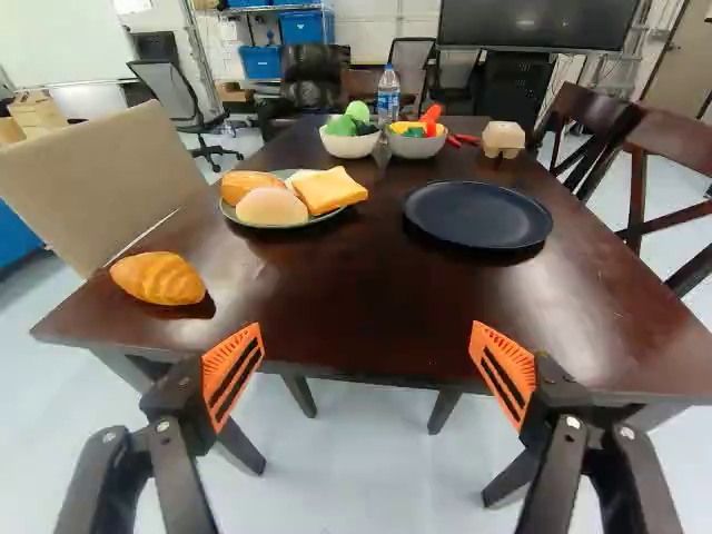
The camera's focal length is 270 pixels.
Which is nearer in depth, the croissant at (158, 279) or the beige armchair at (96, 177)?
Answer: The croissant is in front.
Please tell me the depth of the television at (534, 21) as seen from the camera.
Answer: It's about 2.411 metres away.
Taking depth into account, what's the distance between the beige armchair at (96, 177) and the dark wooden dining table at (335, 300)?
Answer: They're about 0.665 metres apart.
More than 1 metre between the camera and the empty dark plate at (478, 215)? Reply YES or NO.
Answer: NO
